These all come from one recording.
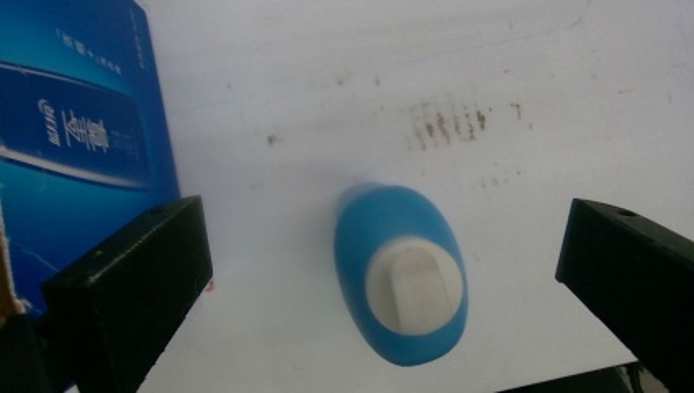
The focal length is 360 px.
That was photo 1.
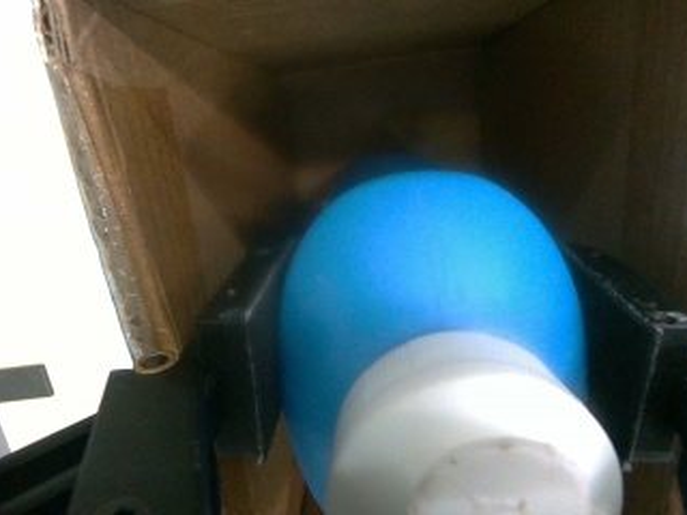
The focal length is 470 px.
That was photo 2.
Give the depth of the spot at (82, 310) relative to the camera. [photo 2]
10.8 inches
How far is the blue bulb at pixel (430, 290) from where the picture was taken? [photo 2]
2.8 inches
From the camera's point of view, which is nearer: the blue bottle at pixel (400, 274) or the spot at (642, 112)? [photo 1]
The blue bottle at pixel (400, 274)
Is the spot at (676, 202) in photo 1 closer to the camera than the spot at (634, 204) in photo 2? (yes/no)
No
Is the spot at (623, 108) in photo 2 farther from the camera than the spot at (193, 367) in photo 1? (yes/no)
No
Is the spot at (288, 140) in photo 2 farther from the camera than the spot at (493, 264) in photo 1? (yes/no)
No
